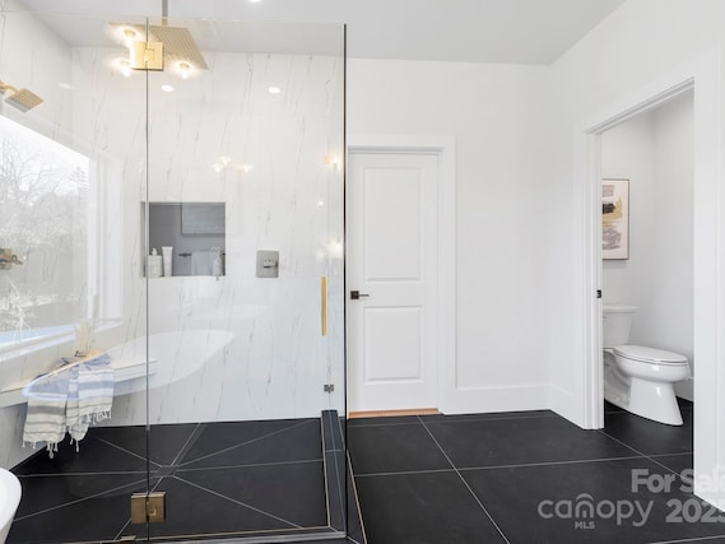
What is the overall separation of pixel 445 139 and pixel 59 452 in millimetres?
2821

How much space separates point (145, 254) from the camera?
1.76 meters

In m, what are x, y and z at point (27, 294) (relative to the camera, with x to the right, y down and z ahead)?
(-1.48, 0.10, 1.67)

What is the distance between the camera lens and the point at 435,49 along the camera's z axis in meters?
2.62

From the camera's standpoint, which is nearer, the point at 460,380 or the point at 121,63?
the point at 121,63

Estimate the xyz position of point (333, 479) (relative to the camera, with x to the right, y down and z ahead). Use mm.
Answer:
(-124, 870, 1613)

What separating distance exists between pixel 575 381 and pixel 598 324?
42cm

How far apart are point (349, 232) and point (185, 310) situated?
132 centimetres

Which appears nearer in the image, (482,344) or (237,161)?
(237,161)

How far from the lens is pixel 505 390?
2.86 meters

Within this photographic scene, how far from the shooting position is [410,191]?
2.87m

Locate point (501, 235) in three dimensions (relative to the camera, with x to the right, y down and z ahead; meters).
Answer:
(1.02, -0.27, 2.86)

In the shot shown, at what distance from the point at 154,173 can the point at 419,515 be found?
194 cm

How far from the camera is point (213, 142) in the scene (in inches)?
71.8

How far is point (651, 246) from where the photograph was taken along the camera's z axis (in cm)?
328

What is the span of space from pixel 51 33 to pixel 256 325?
5.12ft

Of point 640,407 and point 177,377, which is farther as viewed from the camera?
point 640,407

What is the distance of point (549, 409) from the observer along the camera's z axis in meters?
2.88

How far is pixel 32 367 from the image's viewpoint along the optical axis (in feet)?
5.48

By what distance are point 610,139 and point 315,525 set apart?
3.56 meters

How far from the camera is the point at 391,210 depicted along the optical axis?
112 inches
